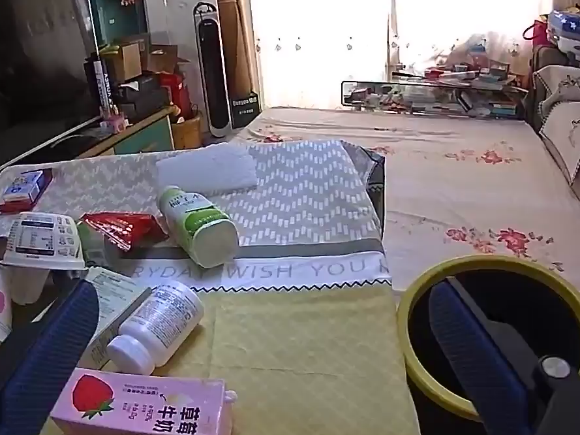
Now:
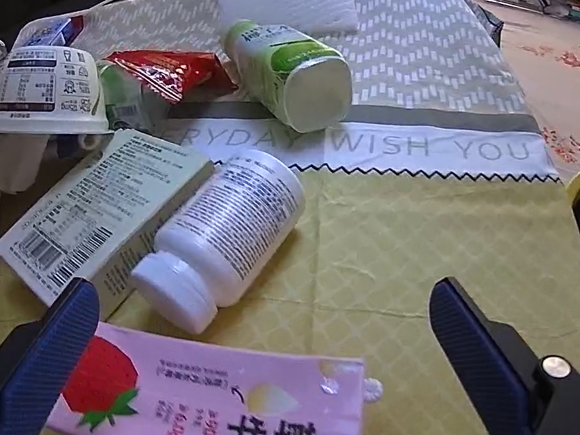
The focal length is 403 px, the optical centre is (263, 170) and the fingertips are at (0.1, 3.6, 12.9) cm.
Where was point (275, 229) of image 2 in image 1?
[184, 323]
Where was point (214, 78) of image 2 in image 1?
[152, 231]
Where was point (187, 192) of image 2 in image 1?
[135, 304]
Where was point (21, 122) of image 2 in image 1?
[33, 261]
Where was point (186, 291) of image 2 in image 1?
[137, 354]
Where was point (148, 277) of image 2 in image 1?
[116, 346]
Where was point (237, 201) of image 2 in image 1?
[163, 308]
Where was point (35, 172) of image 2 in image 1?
[40, 292]
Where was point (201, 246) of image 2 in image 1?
[144, 331]
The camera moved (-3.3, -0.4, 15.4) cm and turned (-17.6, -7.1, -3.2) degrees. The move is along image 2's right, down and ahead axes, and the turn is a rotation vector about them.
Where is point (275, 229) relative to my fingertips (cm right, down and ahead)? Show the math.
Same point in image 1: (184, 323)
Lens distortion: too large to triangulate
Depth by eye ≈ 18.3 cm
Right of the camera = (x − centre x) × depth / focal length = (275 − 263) × 18.3 / 403 = 0.5 cm
Down from the camera = (y − centre y) × depth / focal length = (229 − 170) × 18.3 / 403 = 2.7 cm
Offset = (right, down, depth) − fingertips = (0.5, 2.7, 18.3) − (0.1, 3.6, 12.9) = (0.4, -0.9, 5.4) cm
Between the fingers? no
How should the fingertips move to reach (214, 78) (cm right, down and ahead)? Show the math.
Same point in image 1: (152, 231)
Lens distortion: too large to triangulate
Depth by eye ≈ 32.0 cm
Right of the camera ≈ -4.0 cm
Down from the camera ≈ -7.5 cm
Offset = (right, down, depth) − fingertips = (-4.0, -7.5, 32.0) − (0.1, 3.6, 12.9) = (-4.1, -11.1, 19.1) cm
Between the fingers? no
